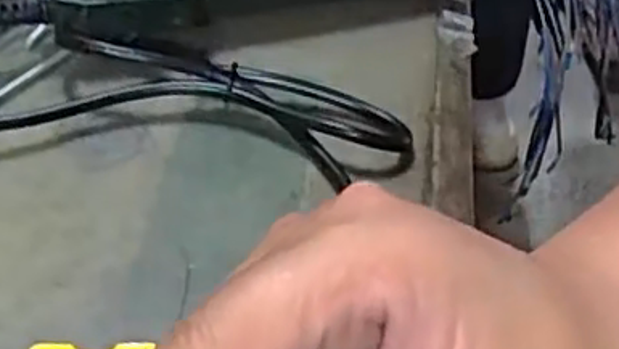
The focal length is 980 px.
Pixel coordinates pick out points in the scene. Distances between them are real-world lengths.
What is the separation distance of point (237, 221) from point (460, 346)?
0.185 m

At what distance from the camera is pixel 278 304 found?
0.162 metres

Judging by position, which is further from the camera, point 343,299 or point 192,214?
point 192,214

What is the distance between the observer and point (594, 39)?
0.563 metres

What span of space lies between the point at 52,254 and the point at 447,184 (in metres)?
0.147

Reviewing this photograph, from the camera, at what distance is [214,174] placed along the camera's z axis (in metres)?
0.368

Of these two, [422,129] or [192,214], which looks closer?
[192,214]

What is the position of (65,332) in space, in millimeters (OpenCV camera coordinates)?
(-77, 50, 312)

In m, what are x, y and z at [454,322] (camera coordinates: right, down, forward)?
(0.025, 0.025, 0.169)

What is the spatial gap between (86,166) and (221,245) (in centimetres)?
6.6

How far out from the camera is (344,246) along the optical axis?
16.8 cm

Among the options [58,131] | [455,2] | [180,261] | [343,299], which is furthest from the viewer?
[455,2]

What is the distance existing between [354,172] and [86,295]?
0.111m

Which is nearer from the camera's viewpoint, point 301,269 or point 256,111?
point 301,269

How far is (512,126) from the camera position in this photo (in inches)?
60.28

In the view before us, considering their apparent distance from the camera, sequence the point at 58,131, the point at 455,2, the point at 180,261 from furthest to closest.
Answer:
the point at 455,2
the point at 58,131
the point at 180,261

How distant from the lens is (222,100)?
1.281 feet

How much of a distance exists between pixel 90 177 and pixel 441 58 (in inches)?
6.38

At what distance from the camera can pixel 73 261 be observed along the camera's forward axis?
0.332m

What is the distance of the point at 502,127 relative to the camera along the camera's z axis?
153.9 cm

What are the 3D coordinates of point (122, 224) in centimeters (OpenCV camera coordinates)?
(-6.6, 1.8, 34.7)

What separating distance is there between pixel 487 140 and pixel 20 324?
129.0 cm

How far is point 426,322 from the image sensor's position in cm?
16.7
